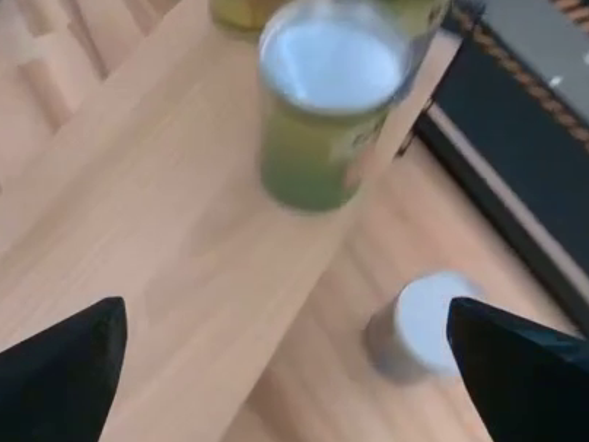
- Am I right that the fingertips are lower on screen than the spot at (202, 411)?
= no
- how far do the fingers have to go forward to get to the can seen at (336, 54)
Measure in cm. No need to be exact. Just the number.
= 13
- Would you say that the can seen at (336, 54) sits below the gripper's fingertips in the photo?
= no
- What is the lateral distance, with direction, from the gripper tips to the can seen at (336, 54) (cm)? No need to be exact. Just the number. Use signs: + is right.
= +3
